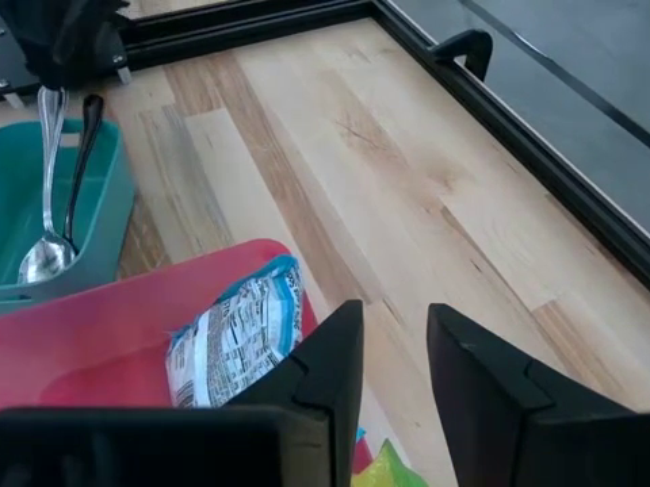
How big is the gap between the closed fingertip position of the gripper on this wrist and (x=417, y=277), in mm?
233

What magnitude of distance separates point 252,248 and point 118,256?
0.443 ft

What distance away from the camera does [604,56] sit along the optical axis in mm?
2092

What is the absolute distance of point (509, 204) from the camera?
0.376 metres

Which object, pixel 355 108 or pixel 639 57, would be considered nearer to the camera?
pixel 355 108

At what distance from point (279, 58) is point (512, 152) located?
11.16 inches

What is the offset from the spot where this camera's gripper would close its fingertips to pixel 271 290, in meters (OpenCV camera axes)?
(-0.046, 0.006, 0.128)

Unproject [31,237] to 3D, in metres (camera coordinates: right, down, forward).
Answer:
(-0.232, -0.005, 0.364)

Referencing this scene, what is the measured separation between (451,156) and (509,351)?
365mm

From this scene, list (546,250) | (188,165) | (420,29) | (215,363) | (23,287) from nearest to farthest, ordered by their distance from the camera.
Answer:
(215,363), (23,287), (546,250), (188,165), (420,29)

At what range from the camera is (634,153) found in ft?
5.481

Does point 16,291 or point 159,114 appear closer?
point 16,291

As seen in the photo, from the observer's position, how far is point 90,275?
301 mm

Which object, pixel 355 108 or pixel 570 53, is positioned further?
pixel 570 53

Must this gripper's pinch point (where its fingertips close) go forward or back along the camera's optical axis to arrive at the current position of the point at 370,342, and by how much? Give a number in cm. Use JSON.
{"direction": "forward", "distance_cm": 19.7}

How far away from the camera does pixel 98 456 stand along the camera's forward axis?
3.6 cm

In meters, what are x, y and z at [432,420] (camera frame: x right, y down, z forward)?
(0.068, 0.111, 0.272)

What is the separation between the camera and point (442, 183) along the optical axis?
1.286ft

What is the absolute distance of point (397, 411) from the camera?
0.906ft

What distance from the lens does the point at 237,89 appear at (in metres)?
0.480

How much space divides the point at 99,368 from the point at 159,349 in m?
0.038

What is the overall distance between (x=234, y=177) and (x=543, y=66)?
2133 millimetres

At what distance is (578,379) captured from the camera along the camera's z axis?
11.15 inches

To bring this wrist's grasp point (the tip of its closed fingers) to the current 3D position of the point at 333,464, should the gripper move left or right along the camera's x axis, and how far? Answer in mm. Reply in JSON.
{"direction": "left", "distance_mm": 17}

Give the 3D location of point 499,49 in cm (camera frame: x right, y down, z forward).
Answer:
(86.8, -96.8, 213.6)

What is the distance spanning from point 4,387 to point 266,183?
9.13 inches

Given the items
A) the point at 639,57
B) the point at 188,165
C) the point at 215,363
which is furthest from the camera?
the point at 639,57
